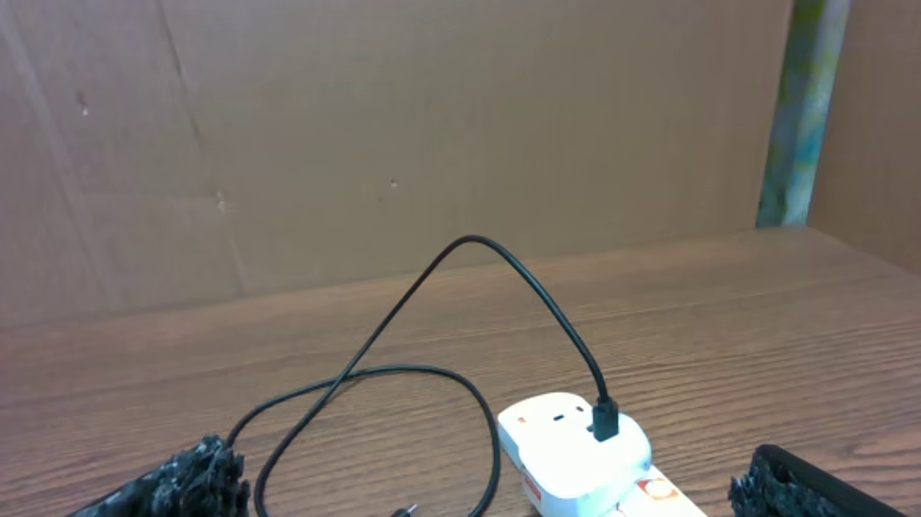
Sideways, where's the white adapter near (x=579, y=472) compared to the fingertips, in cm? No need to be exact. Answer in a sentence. That's 4 centimetres right.
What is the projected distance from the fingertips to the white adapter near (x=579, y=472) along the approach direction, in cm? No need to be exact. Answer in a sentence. The white adapter near (x=579, y=472) is 13 centimetres ahead.
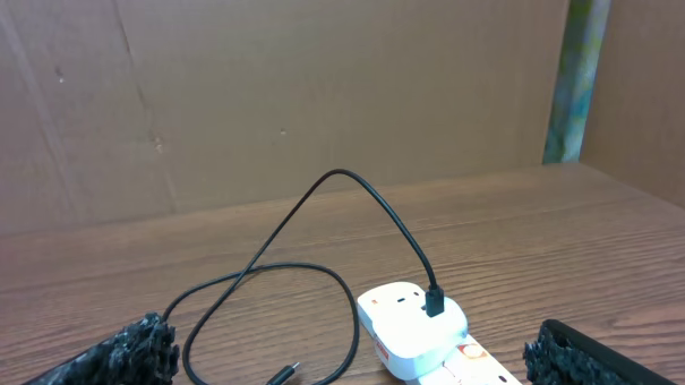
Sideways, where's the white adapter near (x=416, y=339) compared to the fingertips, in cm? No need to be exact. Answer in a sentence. That's 4 centimetres right.
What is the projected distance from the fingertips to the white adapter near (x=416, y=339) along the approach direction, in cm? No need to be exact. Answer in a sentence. The white adapter near (x=416, y=339) is 13 centimetres ahead.
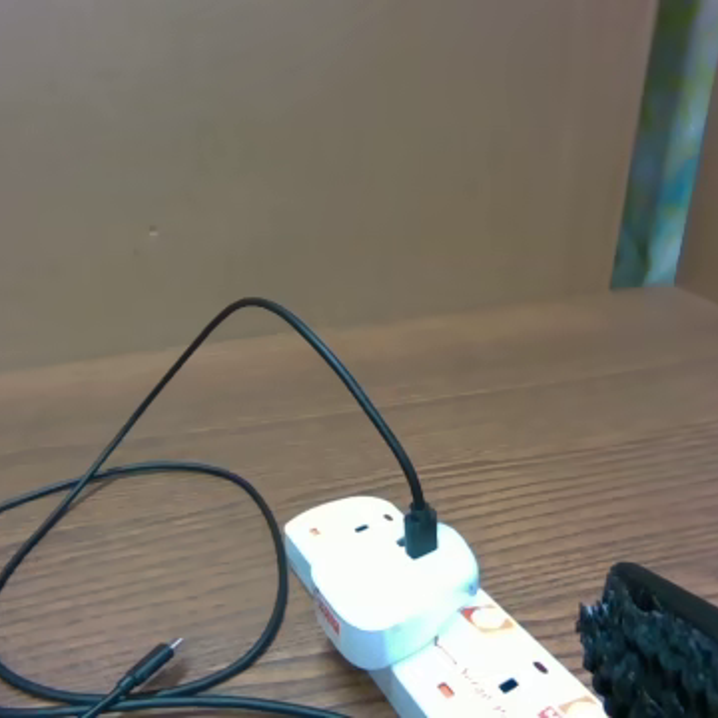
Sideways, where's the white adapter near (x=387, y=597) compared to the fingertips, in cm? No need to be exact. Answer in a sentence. That's 4 centimetres right.
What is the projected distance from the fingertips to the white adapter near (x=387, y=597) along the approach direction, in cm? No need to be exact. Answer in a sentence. The white adapter near (x=387, y=597) is 13 centimetres ahead.
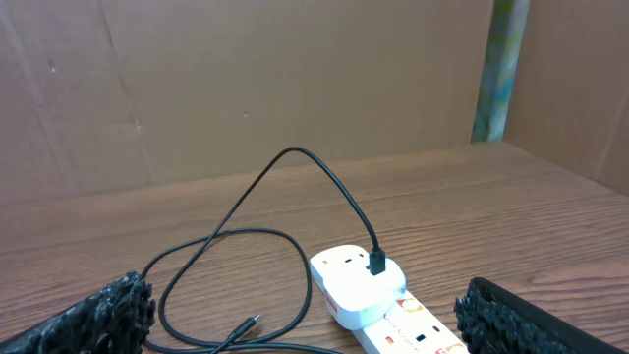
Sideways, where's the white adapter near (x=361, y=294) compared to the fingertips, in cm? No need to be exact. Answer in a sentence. That's 4 centimetres right.
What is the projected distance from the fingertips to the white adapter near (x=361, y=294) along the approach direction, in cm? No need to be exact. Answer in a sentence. The white adapter near (x=361, y=294) is 13 centimetres ahead.
